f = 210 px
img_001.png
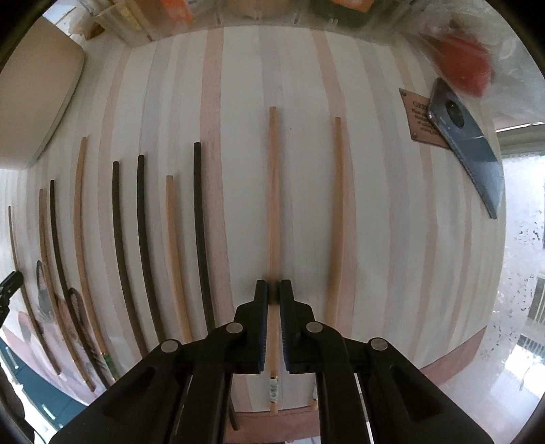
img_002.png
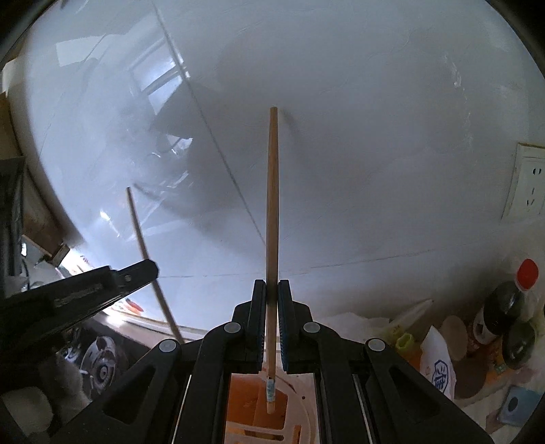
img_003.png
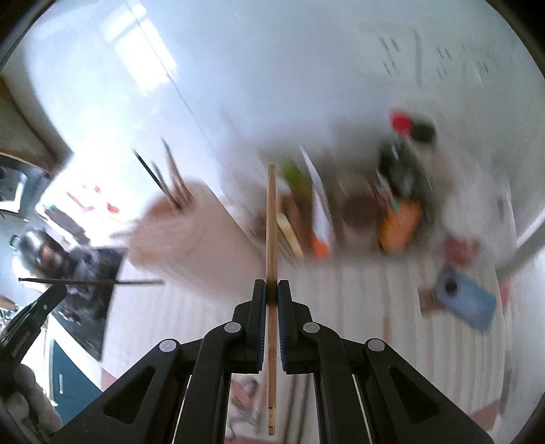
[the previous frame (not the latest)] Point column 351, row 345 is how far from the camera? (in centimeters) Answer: 6.5 cm
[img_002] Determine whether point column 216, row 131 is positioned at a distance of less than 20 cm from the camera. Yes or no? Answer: Yes
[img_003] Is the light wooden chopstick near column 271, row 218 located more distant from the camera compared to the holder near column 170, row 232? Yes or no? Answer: No
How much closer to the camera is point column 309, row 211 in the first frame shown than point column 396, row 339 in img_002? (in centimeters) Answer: 8.8 cm
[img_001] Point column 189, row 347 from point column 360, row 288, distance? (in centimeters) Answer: 11.0 cm
